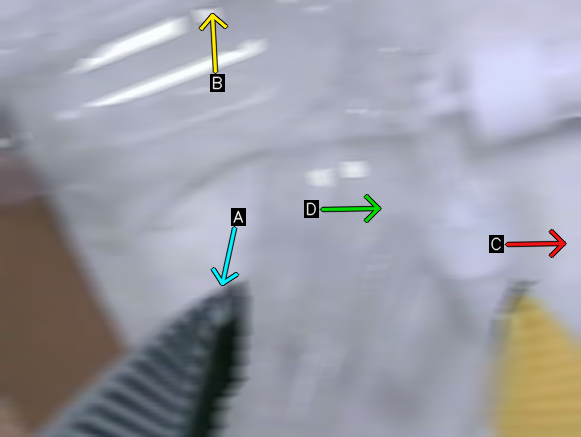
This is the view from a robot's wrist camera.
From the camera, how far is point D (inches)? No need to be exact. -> 7 inches
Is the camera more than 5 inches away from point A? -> yes
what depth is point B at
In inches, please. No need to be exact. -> 7 inches
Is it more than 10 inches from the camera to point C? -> no
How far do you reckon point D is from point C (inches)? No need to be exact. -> 2 inches
